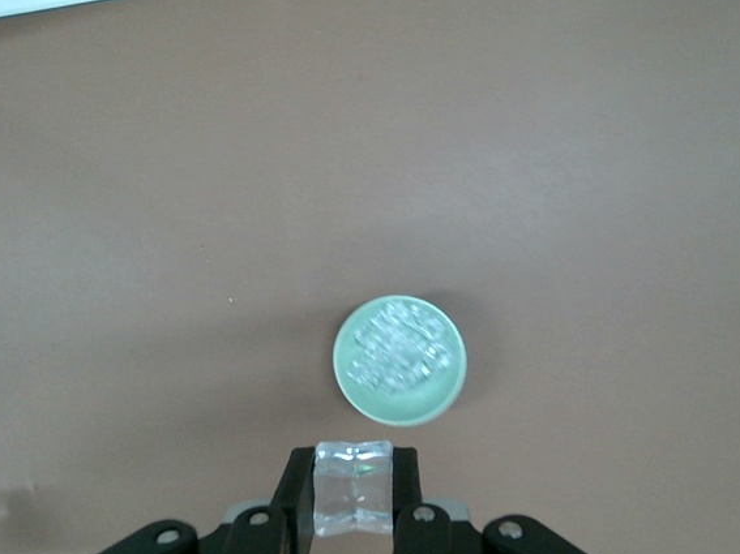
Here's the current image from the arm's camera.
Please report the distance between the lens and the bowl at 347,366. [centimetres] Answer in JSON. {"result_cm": 53.4}
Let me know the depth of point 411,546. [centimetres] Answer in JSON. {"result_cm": 10.3}
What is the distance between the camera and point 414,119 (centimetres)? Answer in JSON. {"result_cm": 54.6}
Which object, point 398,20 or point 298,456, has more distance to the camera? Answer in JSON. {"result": "point 398,20"}
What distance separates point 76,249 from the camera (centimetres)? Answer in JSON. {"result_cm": 59.5}
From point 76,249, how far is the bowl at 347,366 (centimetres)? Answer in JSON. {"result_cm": 34.7}
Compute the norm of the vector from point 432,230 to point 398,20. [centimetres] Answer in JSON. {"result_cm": 22.6}
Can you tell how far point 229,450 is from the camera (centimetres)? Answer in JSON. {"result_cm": 58.9}
